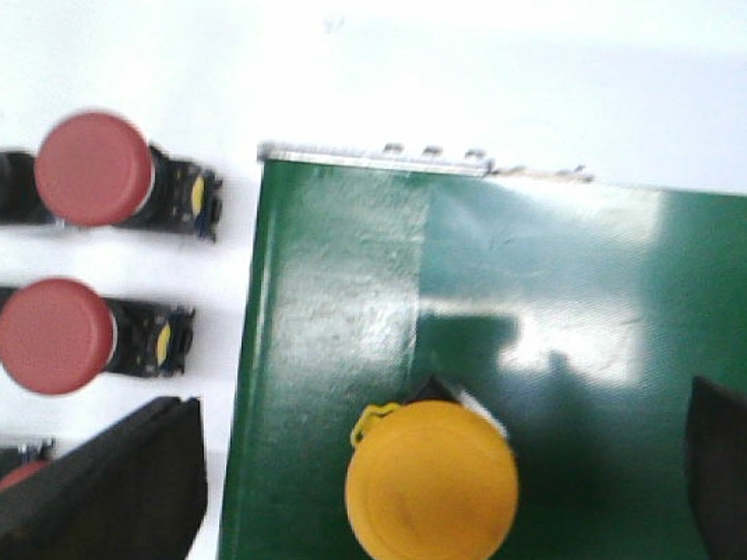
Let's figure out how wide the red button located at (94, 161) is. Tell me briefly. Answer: Just about 3.8 centimeters.
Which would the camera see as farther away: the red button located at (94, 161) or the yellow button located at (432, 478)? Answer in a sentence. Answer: The red button lies farther out.
